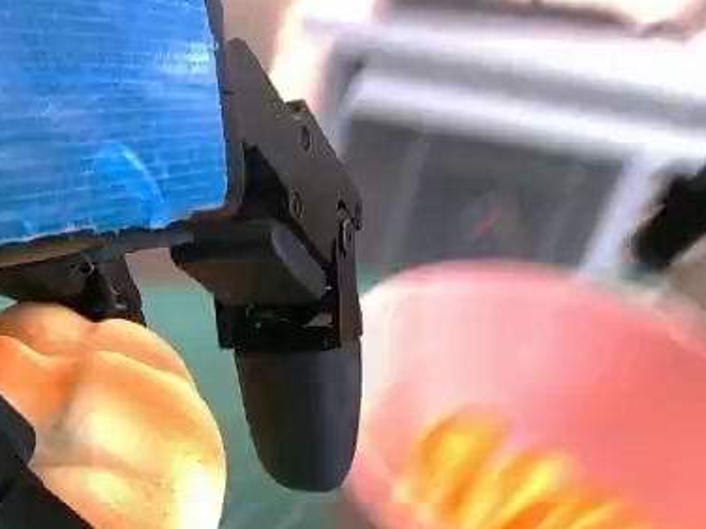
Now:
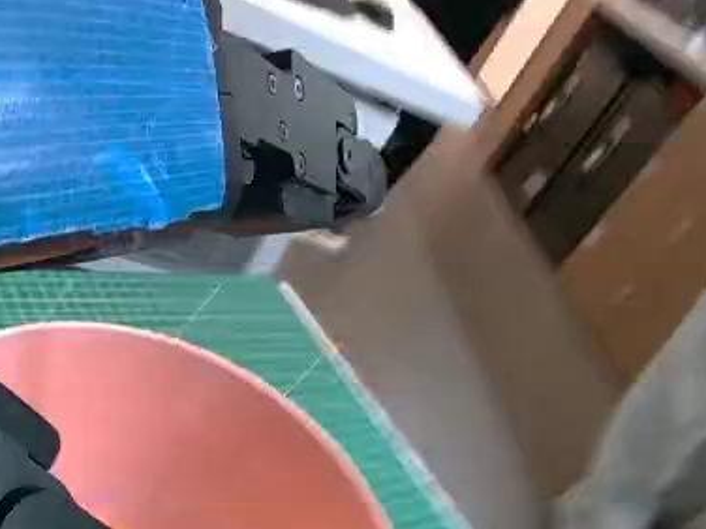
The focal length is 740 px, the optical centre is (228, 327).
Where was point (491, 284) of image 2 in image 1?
out of view
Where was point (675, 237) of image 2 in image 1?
out of view
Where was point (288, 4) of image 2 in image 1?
[573, 42]
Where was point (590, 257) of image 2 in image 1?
out of view
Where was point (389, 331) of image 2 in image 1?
out of view
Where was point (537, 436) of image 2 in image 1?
out of view
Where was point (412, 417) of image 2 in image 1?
out of view
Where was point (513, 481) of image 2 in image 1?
out of view
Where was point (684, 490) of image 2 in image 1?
out of view
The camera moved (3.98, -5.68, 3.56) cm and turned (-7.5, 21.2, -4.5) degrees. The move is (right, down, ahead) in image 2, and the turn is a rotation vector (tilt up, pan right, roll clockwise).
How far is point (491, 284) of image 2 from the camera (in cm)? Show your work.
Match in image 1: out of view, so can't triangulate
Estimated depth ≈ 240.9 cm
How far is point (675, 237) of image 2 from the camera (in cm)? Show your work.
Match in image 1: out of view, so can't triangulate
Estimated depth ≈ 214.3 cm
